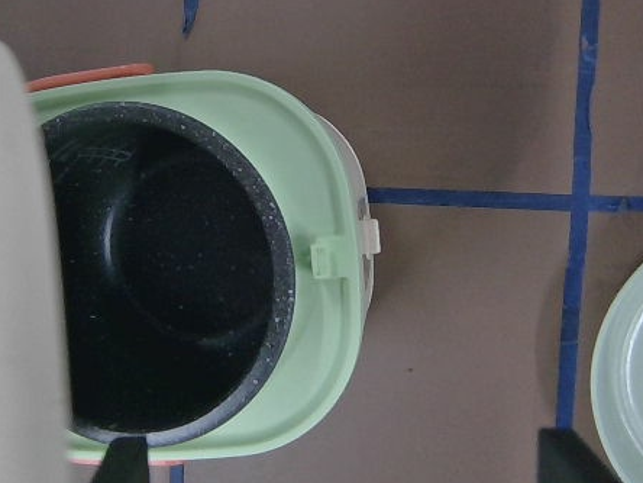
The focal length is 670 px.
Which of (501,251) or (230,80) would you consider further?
(501,251)

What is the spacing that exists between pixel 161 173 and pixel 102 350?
9.9 centimetres

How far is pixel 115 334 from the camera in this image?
0.357 m

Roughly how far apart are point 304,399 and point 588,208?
0.735 ft

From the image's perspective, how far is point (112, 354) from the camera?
34.3 cm

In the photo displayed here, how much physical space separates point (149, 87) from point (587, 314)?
29.0 cm

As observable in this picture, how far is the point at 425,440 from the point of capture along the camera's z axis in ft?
1.436

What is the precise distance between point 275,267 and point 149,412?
0.315 ft

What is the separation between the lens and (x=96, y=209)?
352mm

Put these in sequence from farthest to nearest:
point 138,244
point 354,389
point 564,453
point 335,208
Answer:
point 354,389 > point 138,244 > point 335,208 > point 564,453

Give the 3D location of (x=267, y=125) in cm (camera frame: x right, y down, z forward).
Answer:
(-2.1, -4.5, 26.0)

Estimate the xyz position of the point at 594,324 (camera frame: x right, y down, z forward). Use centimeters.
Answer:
(16.4, 4.9, 41.2)

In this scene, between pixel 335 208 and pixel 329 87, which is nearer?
pixel 335 208

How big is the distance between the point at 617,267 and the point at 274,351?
0.245 m

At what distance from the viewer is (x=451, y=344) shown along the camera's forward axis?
427mm

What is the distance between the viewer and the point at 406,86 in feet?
1.348

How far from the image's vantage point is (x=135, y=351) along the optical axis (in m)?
0.356

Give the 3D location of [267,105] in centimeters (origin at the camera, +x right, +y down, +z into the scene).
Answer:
(-2.1, -5.3, 25.9)

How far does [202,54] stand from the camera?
1.403 feet

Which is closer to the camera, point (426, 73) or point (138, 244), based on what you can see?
point (138, 244)

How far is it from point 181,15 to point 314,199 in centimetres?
23.3

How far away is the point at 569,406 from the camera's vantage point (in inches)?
16.58

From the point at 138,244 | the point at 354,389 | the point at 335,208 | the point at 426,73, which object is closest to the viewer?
the point at 335,208
